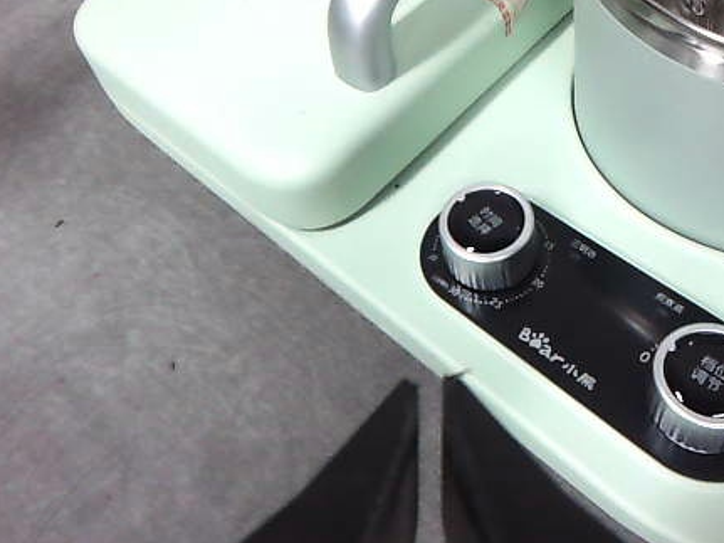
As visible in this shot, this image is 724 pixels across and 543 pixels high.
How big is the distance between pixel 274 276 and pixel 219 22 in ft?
0.375

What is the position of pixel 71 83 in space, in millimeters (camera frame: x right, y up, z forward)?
(-169, 110, 454)

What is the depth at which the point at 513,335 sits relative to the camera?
0.828ft

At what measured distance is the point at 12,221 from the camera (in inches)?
16.00

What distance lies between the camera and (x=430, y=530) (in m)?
0.283

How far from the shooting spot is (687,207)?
0.801ft

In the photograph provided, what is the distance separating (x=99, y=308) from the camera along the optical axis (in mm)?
366

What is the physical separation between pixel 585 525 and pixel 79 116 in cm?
41.7

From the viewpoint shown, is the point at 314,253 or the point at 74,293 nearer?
the point at 314,253

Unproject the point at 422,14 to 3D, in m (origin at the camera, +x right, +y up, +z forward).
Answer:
(0.023, 0.099, 0.285)

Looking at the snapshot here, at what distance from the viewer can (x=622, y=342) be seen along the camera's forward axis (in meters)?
0.243

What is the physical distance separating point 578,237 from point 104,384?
0.213 m

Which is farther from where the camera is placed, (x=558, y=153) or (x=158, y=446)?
(x=158, y=446)

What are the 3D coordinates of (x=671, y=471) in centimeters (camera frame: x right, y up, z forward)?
(9.1, -5.9, 22.1)

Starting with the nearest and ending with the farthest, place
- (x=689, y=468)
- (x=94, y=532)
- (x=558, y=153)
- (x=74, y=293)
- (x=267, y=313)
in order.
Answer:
(x=689, y=468), (x=558, y=153), (x=94, y=532), (x=267, y=313), (x=74, y=293)

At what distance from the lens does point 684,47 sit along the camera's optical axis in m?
0.192

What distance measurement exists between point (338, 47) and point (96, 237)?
182mm

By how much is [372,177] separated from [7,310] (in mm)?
202

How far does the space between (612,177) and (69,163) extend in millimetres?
290

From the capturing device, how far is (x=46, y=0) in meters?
0.500

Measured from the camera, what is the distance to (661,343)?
0.727 feet

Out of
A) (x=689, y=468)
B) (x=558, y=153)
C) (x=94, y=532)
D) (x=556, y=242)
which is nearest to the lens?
(x=689, y=468)

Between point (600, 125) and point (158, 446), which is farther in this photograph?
point (158, 446)
